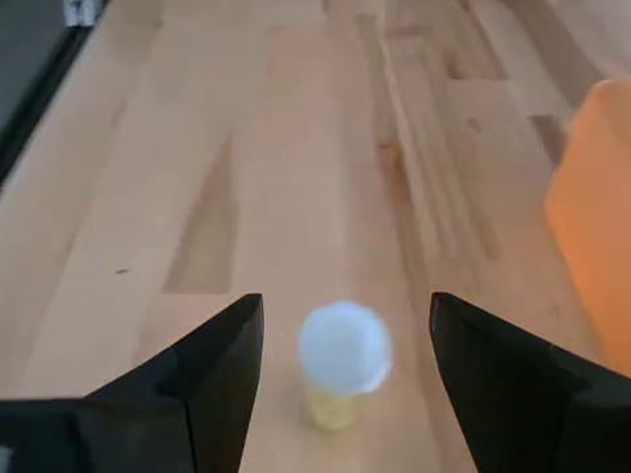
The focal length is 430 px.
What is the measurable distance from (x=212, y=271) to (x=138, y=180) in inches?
2.97

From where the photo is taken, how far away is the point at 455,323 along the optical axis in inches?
3.52

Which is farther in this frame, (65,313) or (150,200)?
(150,200)

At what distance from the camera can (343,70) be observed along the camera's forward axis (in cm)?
30.2

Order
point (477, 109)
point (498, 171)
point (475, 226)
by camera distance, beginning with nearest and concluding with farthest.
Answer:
point (475, 226) → point (498, 171) → point (477, 109)

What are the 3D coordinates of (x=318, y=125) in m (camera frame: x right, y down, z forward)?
(0.002, -0.069, 0.265)

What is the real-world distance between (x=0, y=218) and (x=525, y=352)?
0.804ft

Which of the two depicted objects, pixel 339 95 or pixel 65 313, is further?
pixel 339 95

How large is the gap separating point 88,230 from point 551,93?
0.30 metres

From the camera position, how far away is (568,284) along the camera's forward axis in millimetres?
201

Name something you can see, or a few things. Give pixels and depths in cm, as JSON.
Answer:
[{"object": "white cap", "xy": [345, 347], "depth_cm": 11.9}]

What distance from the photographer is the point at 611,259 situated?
0.17 m

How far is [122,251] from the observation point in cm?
20.5

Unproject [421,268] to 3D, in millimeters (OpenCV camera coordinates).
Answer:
(50, 15, 204)

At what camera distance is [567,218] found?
0.21 metres

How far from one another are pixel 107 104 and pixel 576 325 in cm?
29.2

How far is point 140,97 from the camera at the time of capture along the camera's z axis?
0.28m

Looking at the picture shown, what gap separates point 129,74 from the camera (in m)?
0.29
